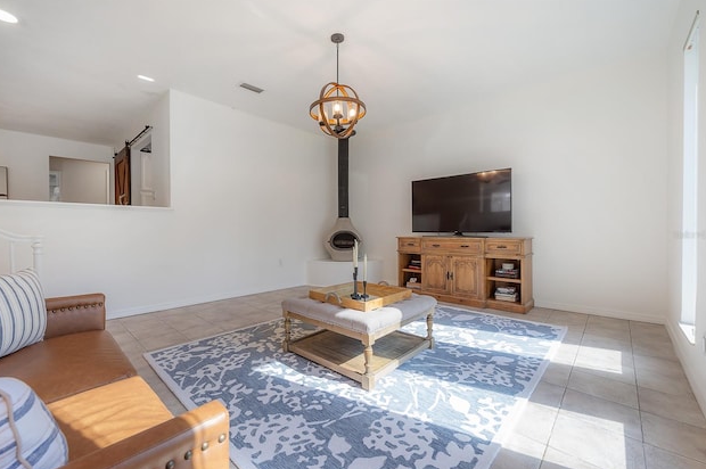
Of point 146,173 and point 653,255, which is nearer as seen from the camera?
point 653,255

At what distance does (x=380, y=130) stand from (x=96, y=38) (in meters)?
3.96

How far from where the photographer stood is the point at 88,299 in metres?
1.86

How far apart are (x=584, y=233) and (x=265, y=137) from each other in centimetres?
461

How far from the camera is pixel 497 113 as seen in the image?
4.20m

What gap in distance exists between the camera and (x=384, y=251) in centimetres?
551

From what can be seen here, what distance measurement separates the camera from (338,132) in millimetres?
2778

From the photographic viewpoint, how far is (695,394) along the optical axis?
1.87 m

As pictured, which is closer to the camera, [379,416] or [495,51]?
[379,416]

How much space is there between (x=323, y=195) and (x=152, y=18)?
370cm

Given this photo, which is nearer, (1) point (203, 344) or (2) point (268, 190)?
(1) point (203, 344)

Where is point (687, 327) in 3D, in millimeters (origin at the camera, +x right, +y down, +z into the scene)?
(2523, 701, 2354)

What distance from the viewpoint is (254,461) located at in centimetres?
136

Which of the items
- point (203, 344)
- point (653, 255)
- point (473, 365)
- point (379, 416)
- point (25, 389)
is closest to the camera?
point (25, 389)

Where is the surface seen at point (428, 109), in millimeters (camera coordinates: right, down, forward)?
(1132, -1869, 4627)

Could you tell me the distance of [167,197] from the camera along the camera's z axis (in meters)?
4.02

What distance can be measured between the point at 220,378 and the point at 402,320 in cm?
132

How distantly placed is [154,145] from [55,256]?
1.94 meters

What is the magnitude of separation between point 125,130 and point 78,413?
5.94m

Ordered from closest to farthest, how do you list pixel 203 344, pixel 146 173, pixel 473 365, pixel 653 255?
pixel 473 365
pixel 203 344
pixel 653 255
pixel 146 173

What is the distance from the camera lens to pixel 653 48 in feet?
10.2

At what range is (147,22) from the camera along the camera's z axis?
2.61 m

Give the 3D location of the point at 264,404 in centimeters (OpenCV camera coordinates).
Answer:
(-52, 100, 179)
